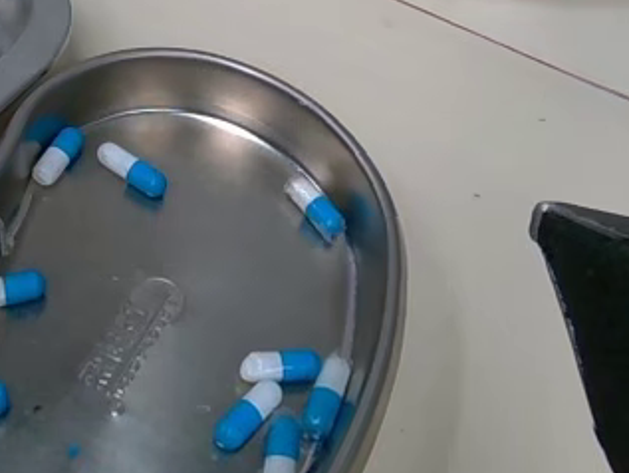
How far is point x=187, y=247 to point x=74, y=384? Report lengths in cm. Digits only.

5.1

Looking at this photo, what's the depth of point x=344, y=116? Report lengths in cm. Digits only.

25.9

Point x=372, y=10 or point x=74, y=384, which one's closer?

point x=74, y=384

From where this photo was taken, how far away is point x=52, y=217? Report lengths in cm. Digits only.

20.2

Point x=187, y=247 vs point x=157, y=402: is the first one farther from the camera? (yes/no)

yes

